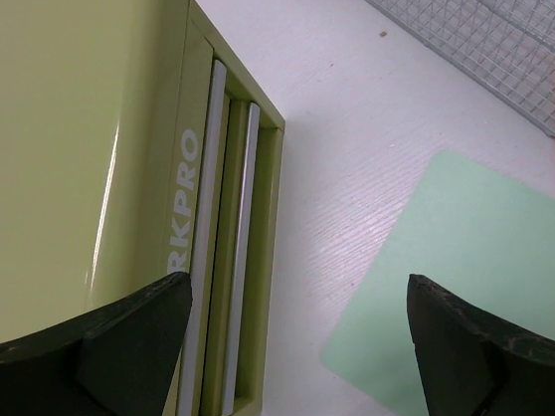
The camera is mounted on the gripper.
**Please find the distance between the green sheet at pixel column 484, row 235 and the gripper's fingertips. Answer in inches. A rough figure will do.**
9 in

